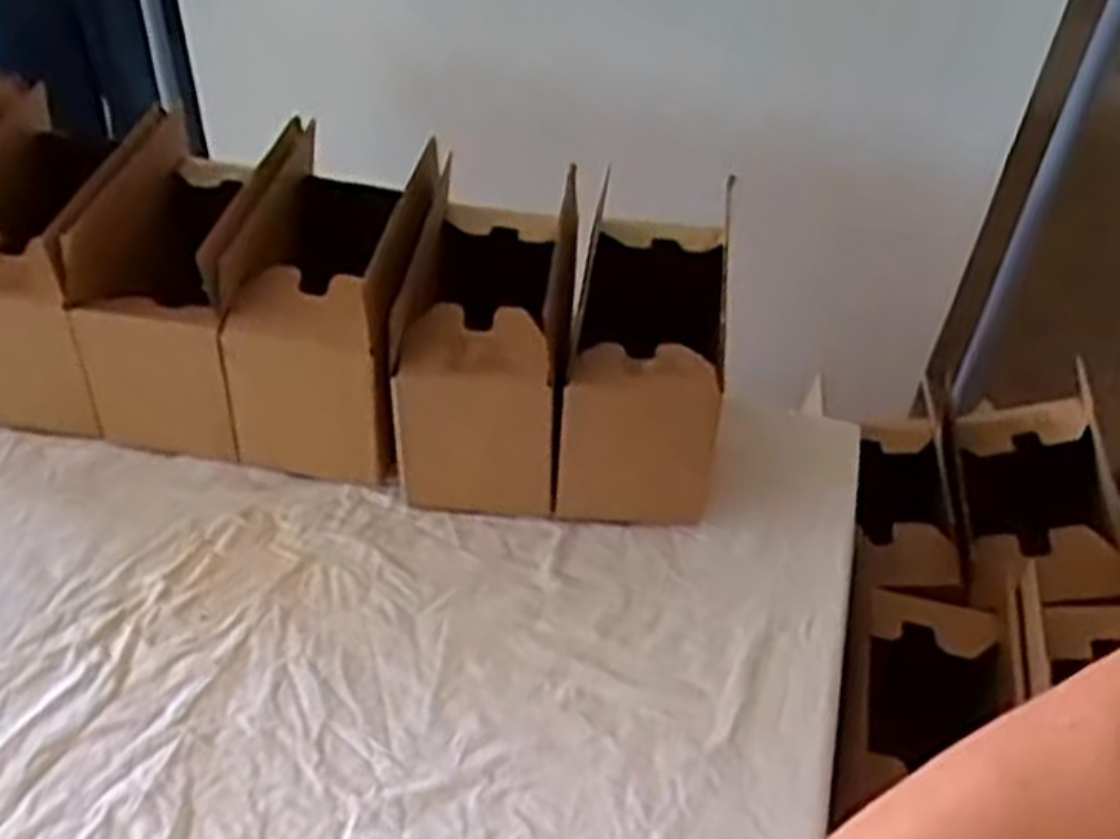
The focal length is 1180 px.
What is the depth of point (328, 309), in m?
0.814
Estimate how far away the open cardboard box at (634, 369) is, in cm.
88.5
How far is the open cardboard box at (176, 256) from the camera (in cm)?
90.9
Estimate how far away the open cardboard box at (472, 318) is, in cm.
87.3
